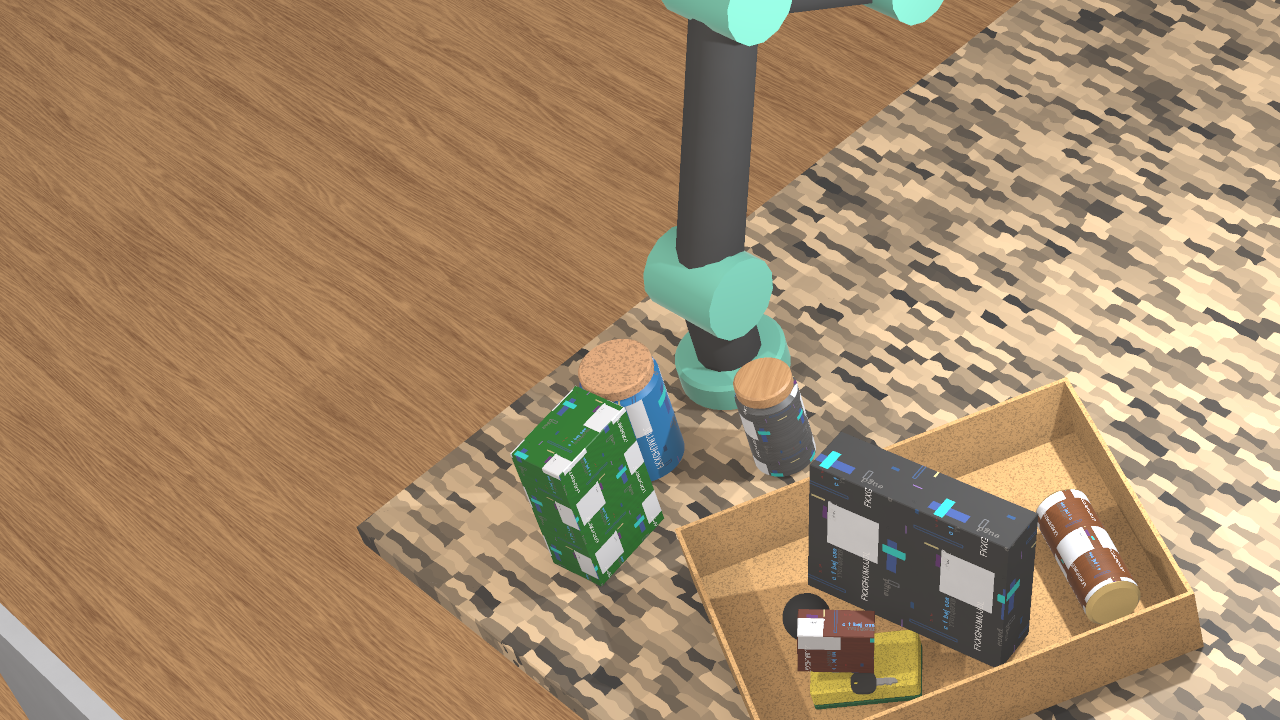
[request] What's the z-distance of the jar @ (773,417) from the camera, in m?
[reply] Approximately 2.95 m.
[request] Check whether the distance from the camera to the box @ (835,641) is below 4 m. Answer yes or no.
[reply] yes
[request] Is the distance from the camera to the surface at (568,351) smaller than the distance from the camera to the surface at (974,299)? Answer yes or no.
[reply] no
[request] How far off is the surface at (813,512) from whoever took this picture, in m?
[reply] 2.79 m or so.
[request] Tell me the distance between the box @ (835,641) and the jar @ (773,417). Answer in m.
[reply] About 0.29 m, straight-line.
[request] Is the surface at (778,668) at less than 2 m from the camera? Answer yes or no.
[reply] no
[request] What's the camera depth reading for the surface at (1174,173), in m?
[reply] 3.19 m from the camera.
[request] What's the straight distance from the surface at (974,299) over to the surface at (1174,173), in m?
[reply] About 0.26 m apart.
